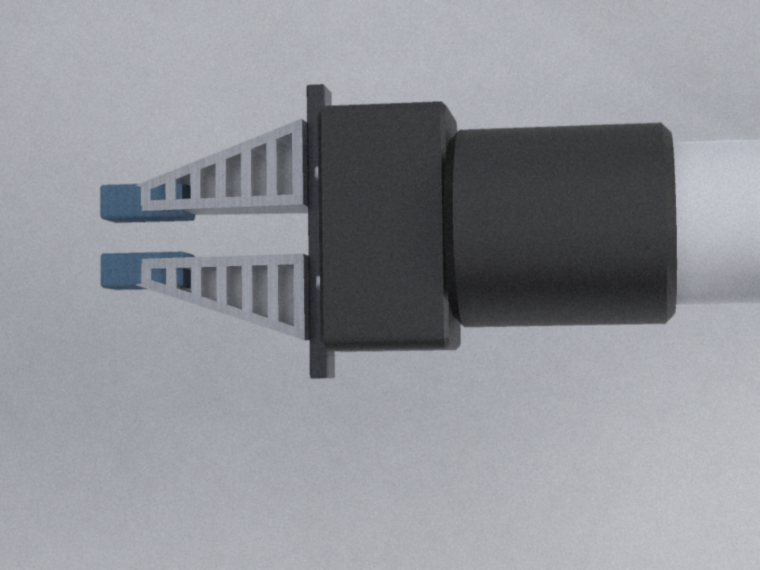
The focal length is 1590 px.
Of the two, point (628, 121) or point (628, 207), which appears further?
point (628, 121)

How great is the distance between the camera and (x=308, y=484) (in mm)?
665

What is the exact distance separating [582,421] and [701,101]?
183mm

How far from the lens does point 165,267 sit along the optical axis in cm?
50.7

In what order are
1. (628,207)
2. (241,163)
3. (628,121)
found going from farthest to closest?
(628,121)
(241,163)
(628,207)

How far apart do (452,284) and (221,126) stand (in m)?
0.31

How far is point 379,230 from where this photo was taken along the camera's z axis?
0.49 m

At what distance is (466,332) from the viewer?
70.1cm

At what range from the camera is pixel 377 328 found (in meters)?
0.48

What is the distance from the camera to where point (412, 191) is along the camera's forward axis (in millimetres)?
485

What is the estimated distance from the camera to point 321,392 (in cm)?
68.7

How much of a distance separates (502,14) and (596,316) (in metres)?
0.34

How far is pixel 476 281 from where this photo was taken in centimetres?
47.6

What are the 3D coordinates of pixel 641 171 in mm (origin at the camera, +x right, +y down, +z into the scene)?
(77, -33, 468)

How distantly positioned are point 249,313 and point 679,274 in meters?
0.13

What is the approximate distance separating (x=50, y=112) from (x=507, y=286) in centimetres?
36.0

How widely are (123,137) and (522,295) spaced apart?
33.3cm

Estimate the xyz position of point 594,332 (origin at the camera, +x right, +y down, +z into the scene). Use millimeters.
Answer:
(94, 21, 699)

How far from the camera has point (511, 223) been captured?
470 mm

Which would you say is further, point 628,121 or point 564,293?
point 628,121

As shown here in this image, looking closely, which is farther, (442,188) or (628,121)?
(628,121)

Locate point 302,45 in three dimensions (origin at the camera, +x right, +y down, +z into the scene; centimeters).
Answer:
(-3.8, -11.8, 78.5)

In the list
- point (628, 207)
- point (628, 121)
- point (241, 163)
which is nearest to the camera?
point (628, 207)
